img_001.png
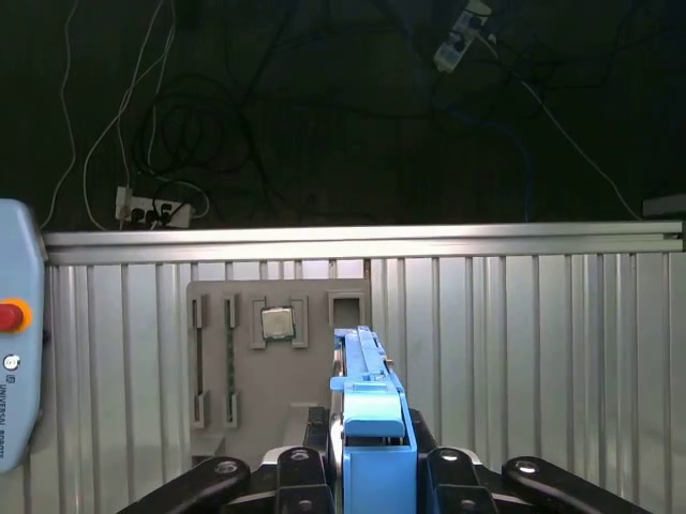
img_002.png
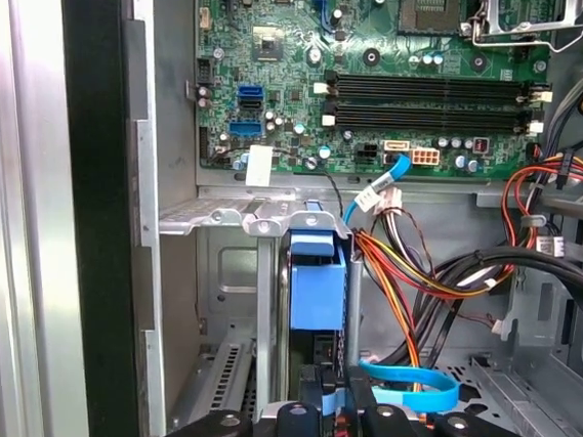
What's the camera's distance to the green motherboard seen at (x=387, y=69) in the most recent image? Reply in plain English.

27.9 centimeters or so.

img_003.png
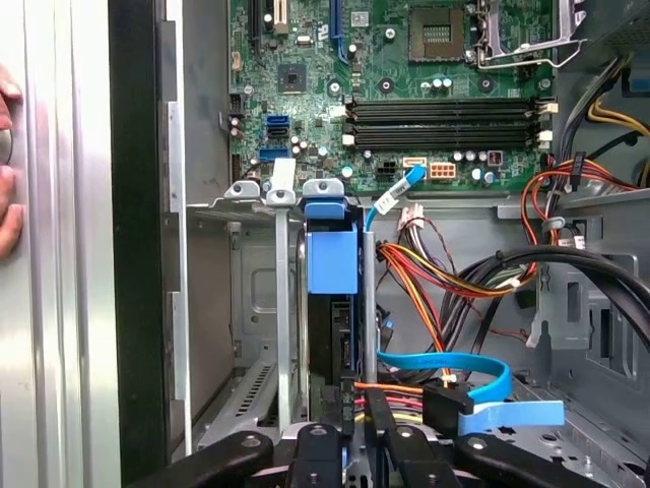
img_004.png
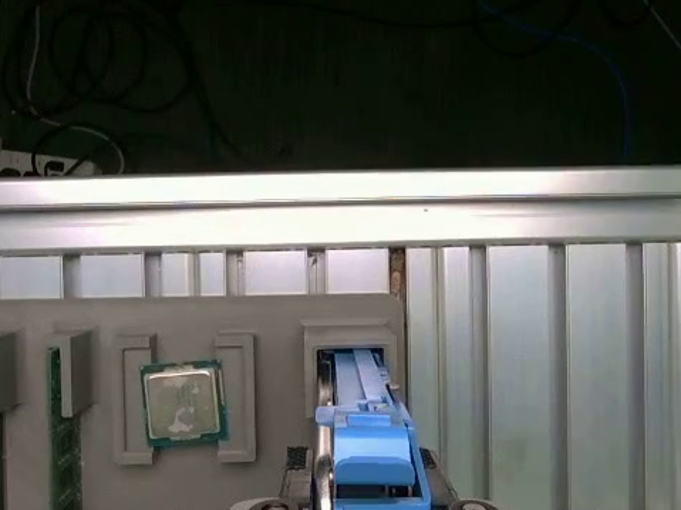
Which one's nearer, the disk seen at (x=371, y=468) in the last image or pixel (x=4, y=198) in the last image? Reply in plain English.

That's the disk seen at (x=371, y=468) in the last image.

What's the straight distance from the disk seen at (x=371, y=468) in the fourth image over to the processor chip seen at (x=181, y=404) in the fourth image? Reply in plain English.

Around 15.6 centimeters, point to point.

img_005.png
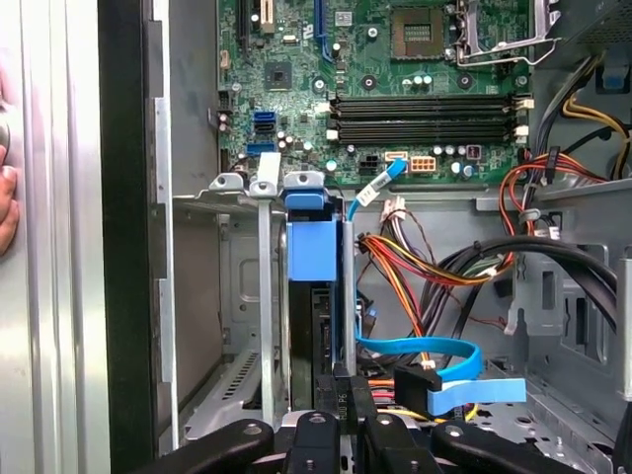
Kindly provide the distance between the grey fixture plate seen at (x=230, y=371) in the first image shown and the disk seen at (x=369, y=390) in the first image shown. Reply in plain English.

Around 36.9 centimeters.

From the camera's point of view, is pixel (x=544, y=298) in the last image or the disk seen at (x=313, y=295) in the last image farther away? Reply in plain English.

That would be pixel (x=544, y=298) in the last image.

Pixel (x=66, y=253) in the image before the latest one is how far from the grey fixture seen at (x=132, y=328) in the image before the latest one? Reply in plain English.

The distance is about 5.2 centimeters.

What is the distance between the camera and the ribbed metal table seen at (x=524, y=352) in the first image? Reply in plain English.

Roughly 50.0 centimeters from the viewpoint.

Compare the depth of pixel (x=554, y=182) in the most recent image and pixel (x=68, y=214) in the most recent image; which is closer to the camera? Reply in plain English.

Pixel (x=554, y=182) in the most recent image is the nearer one.

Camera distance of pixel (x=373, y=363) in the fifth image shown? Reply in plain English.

Roughly 26.3 centimeters from the viewpoint.

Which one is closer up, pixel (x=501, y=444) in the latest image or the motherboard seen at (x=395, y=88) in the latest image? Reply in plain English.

Closer: pixel (x=501, y=444) in the latest image

